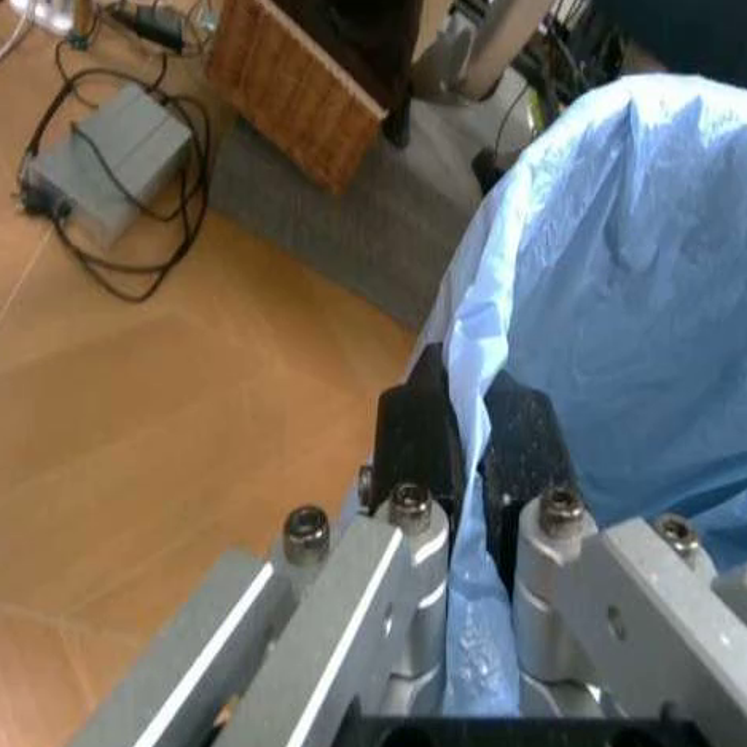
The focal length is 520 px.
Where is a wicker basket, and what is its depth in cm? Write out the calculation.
Location: (269, 70)
Opposite edges: (253, 124), (322, 51)
Size in the image = sqrt((322 - 253)^2 + (124 - 51)^2) = 100 px
Physical size ≈ 17.9 cm
Distance from the camera = focal length * physical size / size in the image = 520 * 17.9 / 100 = 93.1 cm
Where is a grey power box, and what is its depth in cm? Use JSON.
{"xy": [142, 142], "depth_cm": 90.6}
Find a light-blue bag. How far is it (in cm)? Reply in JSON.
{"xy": [692, 268], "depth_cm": 17.3}
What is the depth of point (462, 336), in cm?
9.8
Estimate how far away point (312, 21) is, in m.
0.832
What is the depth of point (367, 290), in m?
1.085
